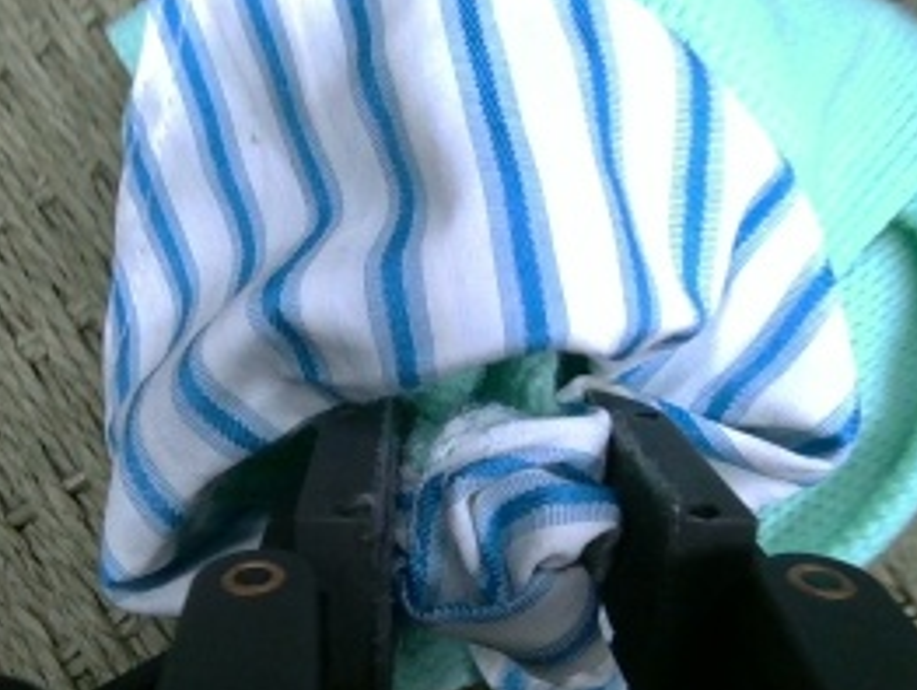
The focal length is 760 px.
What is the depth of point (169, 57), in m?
0.099
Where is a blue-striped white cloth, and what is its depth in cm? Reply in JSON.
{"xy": [456, 180], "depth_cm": 10.0}
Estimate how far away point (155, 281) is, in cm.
10.0
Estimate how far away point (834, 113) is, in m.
0.132
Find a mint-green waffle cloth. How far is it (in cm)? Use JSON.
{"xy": [869, 92], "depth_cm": 13.3}
